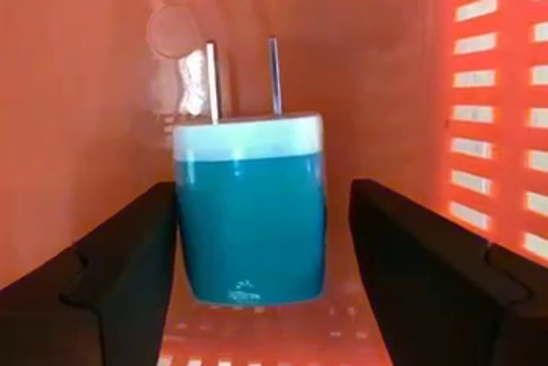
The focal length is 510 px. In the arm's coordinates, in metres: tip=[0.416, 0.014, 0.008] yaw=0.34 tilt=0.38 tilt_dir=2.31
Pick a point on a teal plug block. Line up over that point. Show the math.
Teal plug block: at (250, 207)
Going straight down, the gripper lands at: (276, 212)
Offset right in the image ≈ -0.004 m
Offset up in the image ≈ 0.004 m
Image right, in the arm's axes = (cos(yaw), sin(yaw)) = (cos(0.34), sin(0.34)) = (0.943, 0.333)
Image up, in the arm's axes = (-sin(yaw), cos(yaw)) = (-0.333, 0.943)
Move = offset right × image right + offset up × image up = -0.004 × (0.943, 0.333) + 0.004 × (-0.333, 0.943) = (-0.005, 0.002) m
Goal = tip + move = (0.416, 0.014) + (-0.005, 0.002) = (0.411, 0.016) m
Distance to move = √((-0.005)² + 0.002²) = 0.005 m
Lined up to begin with (within 0.02 m)? 0.005 < 0.02, so yes
